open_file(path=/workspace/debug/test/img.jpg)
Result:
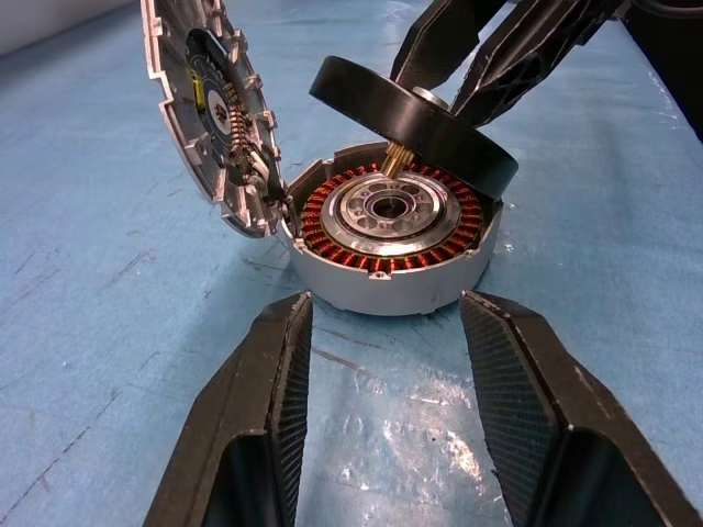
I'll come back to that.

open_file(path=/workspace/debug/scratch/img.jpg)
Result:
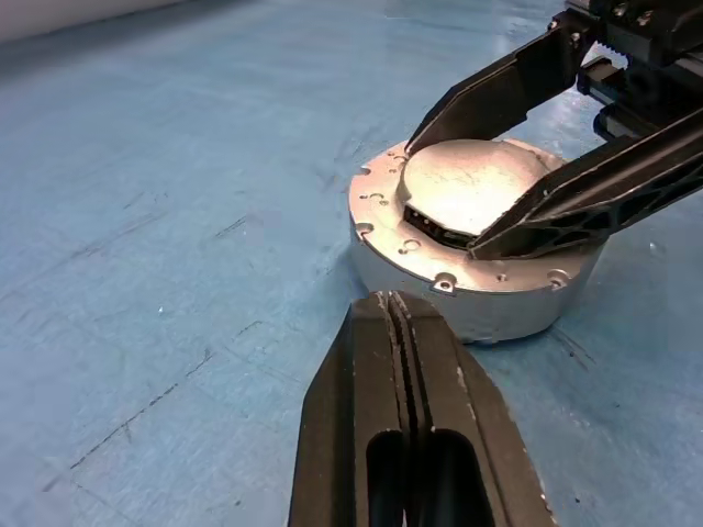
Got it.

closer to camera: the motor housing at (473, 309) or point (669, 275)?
The motor housing at (473, 309)
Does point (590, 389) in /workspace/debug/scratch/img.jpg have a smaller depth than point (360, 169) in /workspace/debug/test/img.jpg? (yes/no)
Yes
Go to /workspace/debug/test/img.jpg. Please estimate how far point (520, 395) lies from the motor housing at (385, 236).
0.104 metres
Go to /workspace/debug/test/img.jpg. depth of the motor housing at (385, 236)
0.170 metres
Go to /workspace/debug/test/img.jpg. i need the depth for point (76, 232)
0.241 metres
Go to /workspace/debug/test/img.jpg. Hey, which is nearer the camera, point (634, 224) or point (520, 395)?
Point (520, 395)
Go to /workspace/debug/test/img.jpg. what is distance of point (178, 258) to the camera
0.217 metres
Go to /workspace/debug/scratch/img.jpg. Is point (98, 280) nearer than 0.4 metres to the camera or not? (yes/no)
Yes
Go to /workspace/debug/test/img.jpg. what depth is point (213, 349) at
0.174 metres
